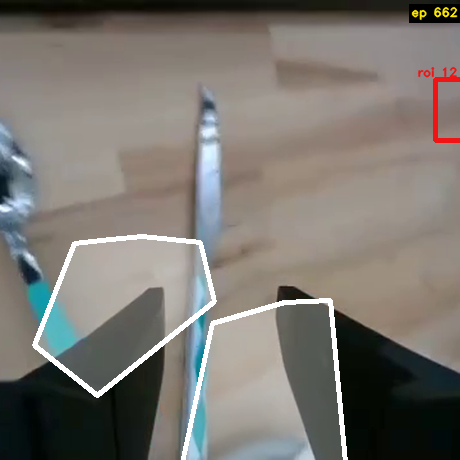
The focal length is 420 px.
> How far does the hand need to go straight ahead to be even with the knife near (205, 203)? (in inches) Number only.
5.5
